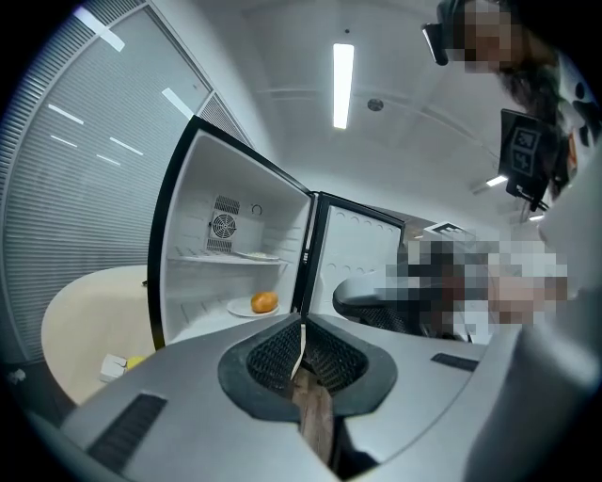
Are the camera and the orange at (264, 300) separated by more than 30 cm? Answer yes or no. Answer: yes
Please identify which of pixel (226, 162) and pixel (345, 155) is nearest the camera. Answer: pixel (226, 162)
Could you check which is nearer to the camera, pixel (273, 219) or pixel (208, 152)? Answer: pixel (208, 152)
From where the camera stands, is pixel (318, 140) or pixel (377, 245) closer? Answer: pixel (377, 245)
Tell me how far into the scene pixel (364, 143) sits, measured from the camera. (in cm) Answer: about 250.8 cm
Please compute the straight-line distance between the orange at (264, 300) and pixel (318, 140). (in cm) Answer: about 333.4 cm
